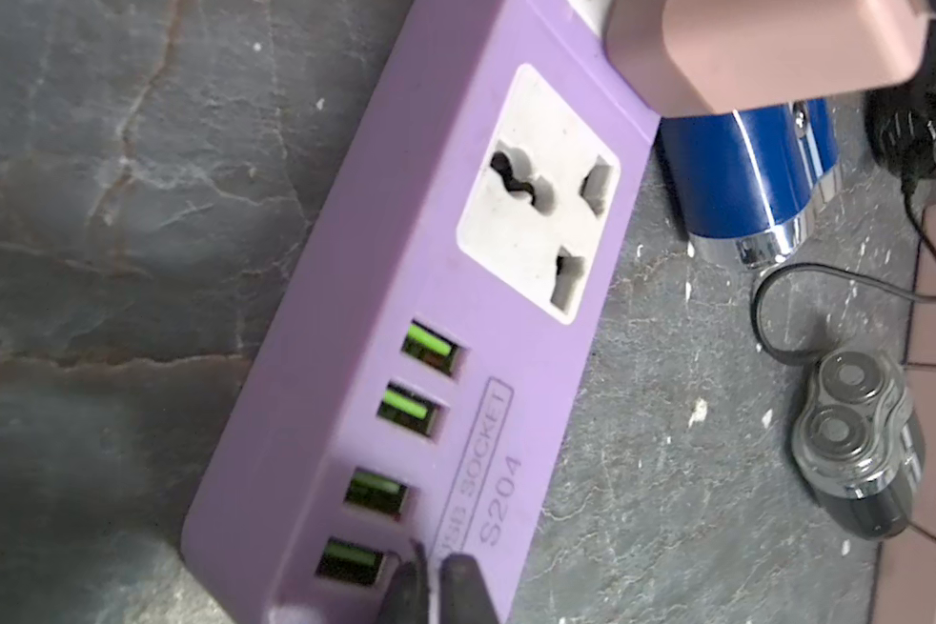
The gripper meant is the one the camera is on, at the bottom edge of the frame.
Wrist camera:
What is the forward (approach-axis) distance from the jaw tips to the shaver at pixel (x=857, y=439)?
11.6 centimeters
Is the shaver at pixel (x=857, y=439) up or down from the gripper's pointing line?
down
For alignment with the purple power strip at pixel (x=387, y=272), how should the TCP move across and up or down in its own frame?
0.7 centimeters to the left, 4.1 centimeters up
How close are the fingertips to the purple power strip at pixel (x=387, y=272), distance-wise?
4.7 centimeters
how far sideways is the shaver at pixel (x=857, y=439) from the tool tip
15.7 centimeters to the right
